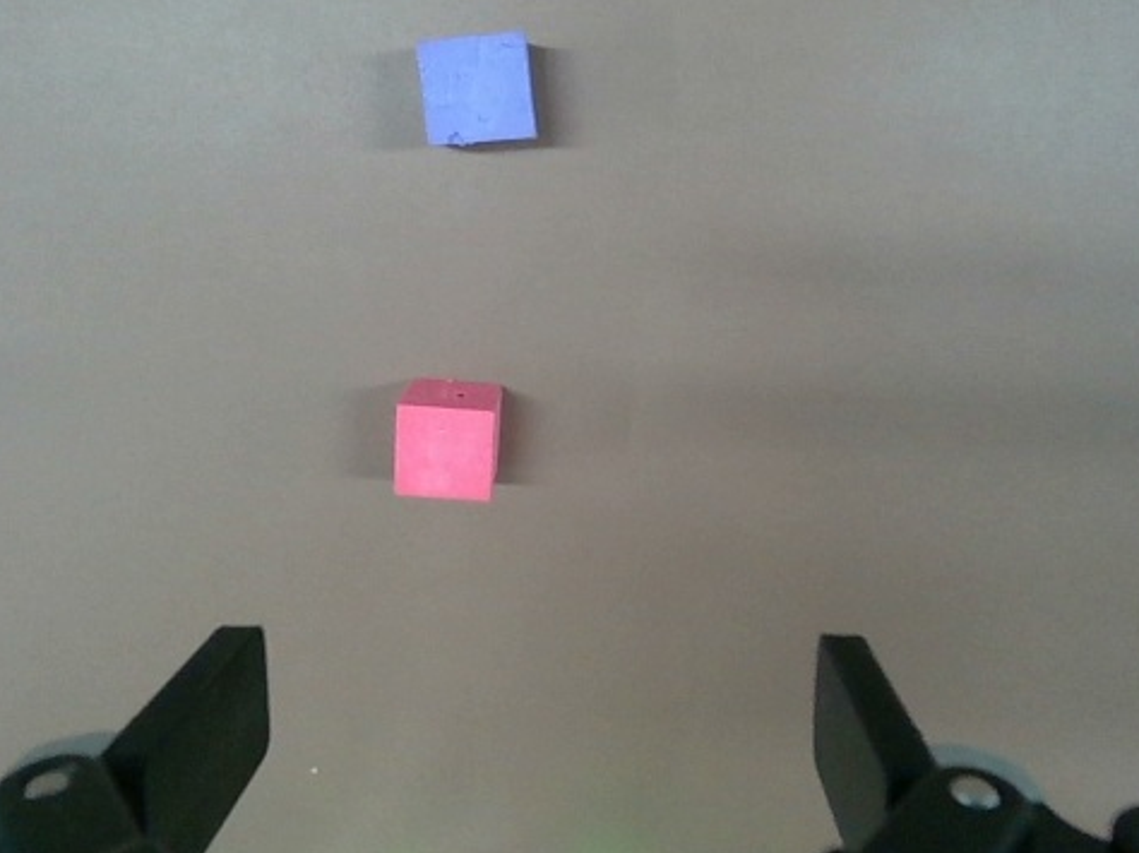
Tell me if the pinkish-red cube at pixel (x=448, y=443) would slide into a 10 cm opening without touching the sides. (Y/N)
Y

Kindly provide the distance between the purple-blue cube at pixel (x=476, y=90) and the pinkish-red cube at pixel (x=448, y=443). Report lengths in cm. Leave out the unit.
21.1

